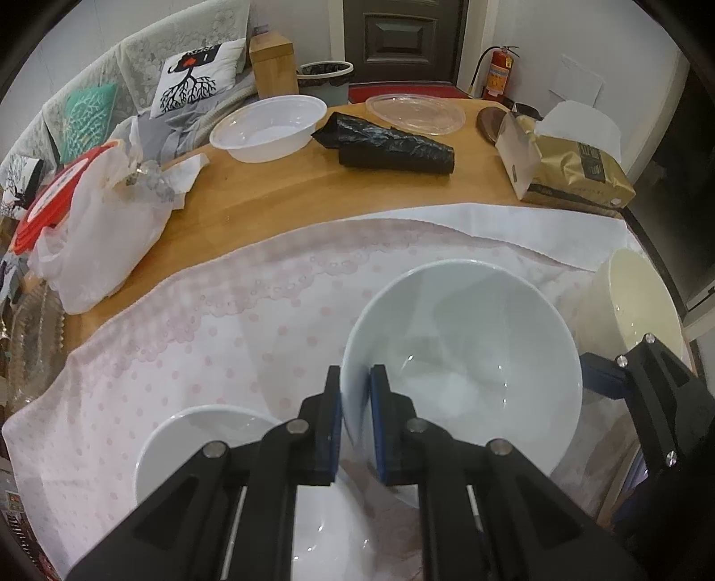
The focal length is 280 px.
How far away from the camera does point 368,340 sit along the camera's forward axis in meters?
0.124

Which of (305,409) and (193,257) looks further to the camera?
(193,257)

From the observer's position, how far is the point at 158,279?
0.204 meters

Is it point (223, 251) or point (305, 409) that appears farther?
point (223, 251)

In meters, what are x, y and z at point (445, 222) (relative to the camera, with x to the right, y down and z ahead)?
(0.072, -0.064, 0.204)

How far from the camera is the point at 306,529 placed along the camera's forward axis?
4.62 inches

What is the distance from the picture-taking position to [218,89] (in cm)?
69.5

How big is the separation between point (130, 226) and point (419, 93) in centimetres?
185.3

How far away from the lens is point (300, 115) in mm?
289

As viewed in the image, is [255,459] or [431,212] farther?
[431,212]

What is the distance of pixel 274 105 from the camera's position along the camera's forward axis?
0.954 feet

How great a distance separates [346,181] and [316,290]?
0.408 ft

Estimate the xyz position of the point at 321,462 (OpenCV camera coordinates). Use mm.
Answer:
(-10, 47, 70)

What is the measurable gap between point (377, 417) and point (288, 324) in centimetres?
11.0

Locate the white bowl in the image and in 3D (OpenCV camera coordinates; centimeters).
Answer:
[464,347], at (6.4, 2.7, 15.2)

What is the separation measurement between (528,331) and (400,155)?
0.639ft

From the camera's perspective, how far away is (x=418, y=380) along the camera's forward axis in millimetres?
154

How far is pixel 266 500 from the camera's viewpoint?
0.165 ft
